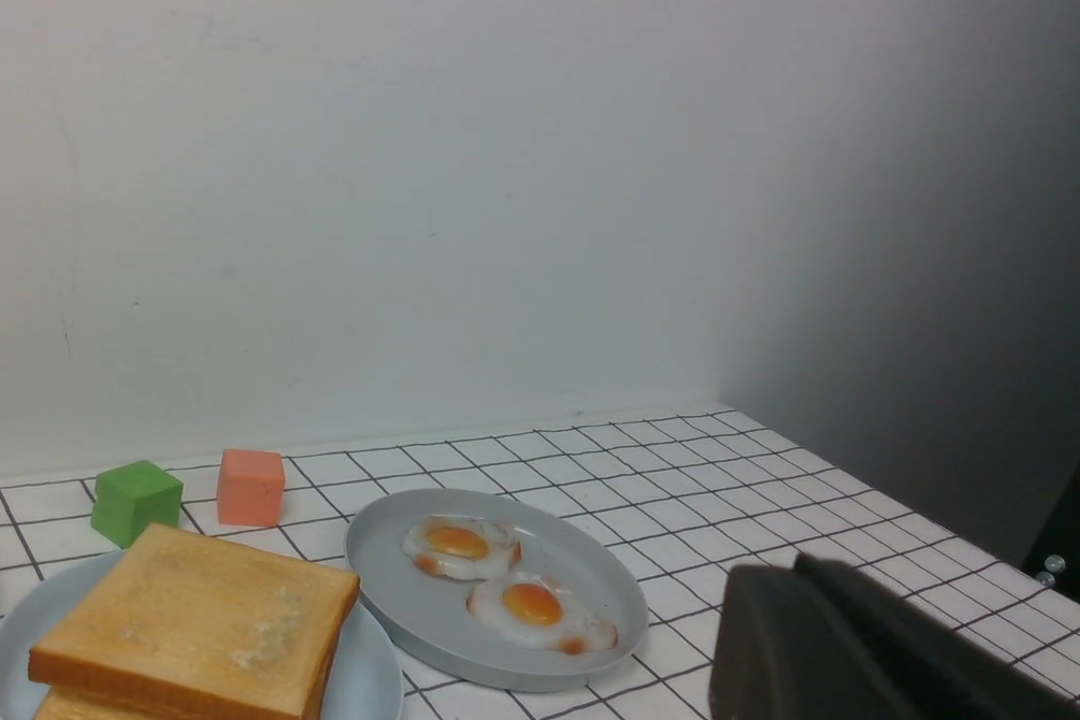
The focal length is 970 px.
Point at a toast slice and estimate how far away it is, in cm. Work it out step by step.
Location: (198, 636)
Endpoints: (83, 599), (324, 661)
Apparent span = sqrt((324 - 83)**2 + (661 - 599)**2) = 249 px
Actual span ~ 11.2 cm
Distance = focal length * actual span / apparent span = 970 * 11.2 / 249 = 43.6 cm
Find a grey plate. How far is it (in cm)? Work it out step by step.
Location: (413, 599)
Endpoints: (346, 536), (637, 645)
Apparent span = sqrt((637 - 346)**2 + (645 - 536)**2) = 311 px
Actual span ~ 18.4 cm
Distance = focal length * actual span / apparent span = 970 * 18.4 / 311 = 57.4 cm
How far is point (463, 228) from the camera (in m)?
0.721
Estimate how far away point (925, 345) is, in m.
1.197
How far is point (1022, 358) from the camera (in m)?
1.373
